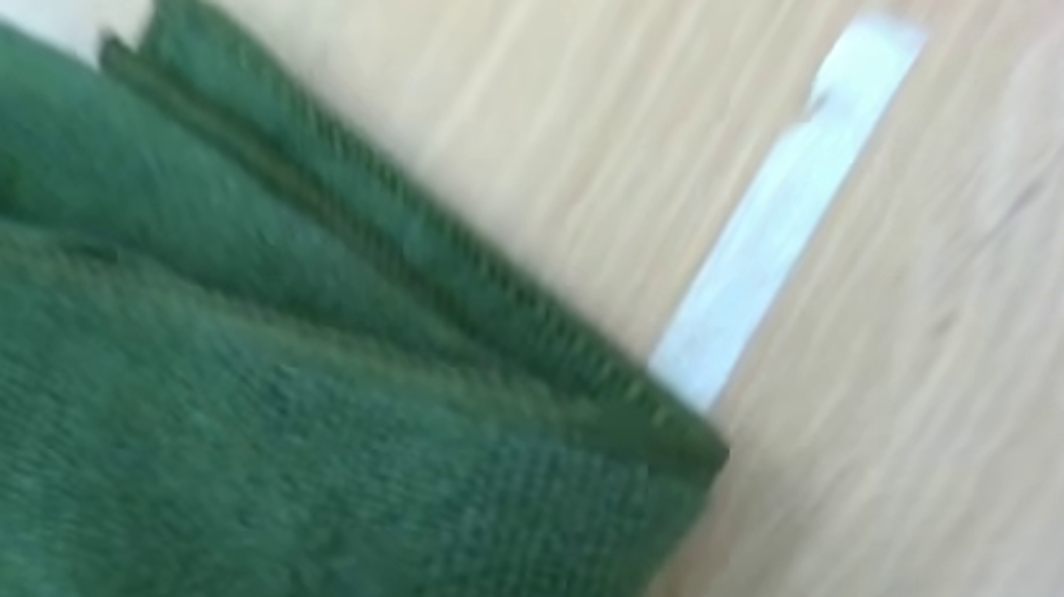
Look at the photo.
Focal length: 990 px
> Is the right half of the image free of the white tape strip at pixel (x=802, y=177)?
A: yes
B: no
B: no
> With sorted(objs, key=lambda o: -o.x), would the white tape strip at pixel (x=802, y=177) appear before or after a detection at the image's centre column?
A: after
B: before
B: before
